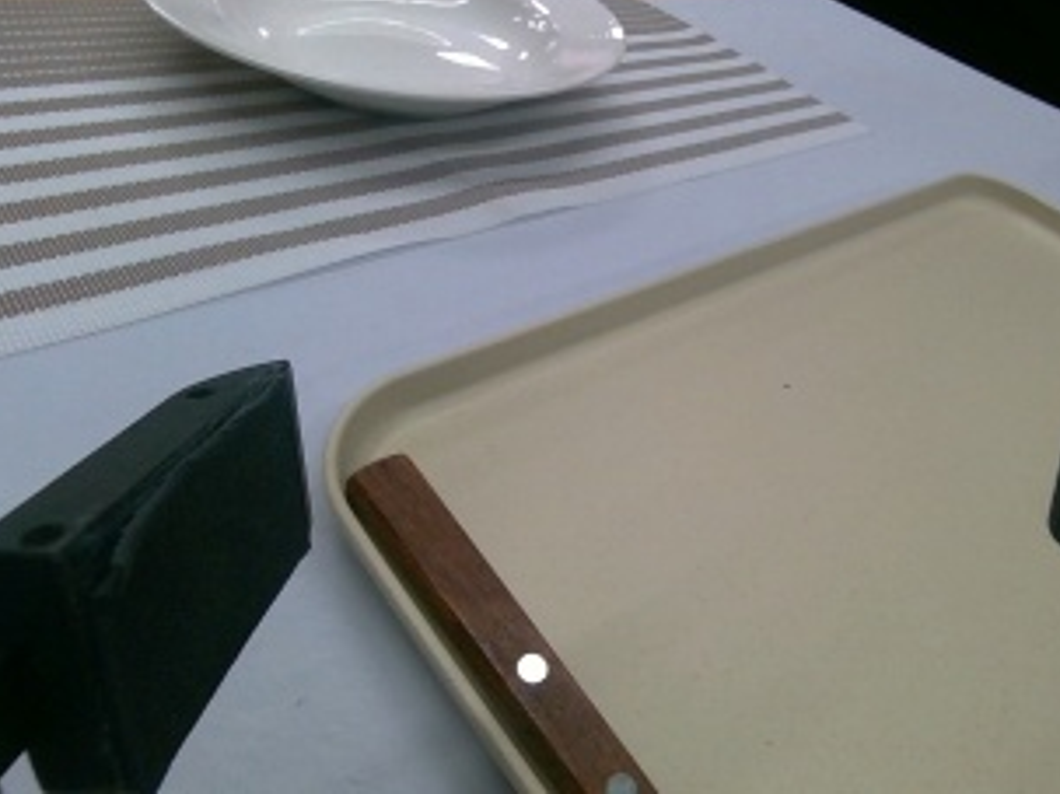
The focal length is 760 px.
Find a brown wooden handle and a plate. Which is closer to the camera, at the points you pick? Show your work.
Brown wooden handle: pixel (550, 715), depth ≈ 14.3 cm
Plate: pixel (414, 33), depth ≈ 38.1 cm
Comparison: 14.3 < 38.1
Closer to the camera: brown wooden handle
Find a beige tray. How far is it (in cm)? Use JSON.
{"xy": [739, 463], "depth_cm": 21.9}
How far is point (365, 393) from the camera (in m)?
0.189
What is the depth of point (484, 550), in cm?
17.9
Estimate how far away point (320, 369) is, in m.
0.215
